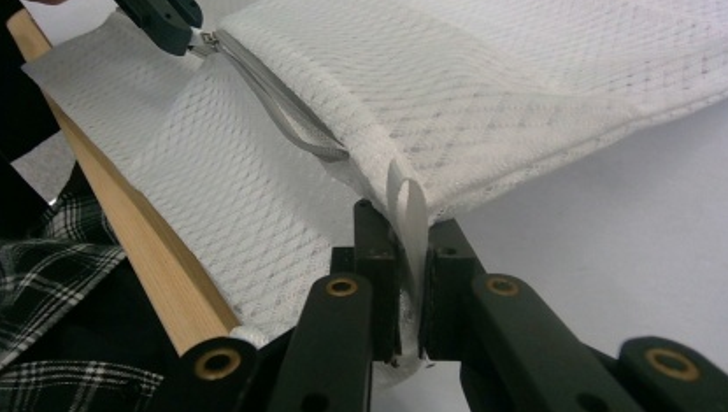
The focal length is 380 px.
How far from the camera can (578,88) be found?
0.19 meters

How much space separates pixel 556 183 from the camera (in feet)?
0.57

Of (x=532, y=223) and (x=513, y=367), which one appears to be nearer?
(x=513, y=367)

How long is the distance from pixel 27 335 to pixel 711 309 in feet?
1.16

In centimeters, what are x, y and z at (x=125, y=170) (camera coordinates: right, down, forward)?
(-14.4, -2.1, 22.9)

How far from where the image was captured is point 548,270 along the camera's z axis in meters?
0.16

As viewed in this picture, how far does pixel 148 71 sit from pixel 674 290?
0.33 metres

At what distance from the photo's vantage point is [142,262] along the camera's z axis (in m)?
0.20

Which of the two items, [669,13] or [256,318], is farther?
[669,13]

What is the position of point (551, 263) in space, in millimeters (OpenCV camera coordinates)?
(78, 24, 157)

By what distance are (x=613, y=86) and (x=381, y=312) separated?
0.598ft

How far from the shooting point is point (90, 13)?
354 mm

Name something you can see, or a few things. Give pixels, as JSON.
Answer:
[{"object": "zipper", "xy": [283, 109]}]

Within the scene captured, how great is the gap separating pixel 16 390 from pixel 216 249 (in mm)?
158

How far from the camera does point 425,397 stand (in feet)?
0.47

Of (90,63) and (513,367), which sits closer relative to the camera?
(513,367)

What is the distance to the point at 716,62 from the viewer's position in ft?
0.61

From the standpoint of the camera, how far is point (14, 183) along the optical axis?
37.2 cm
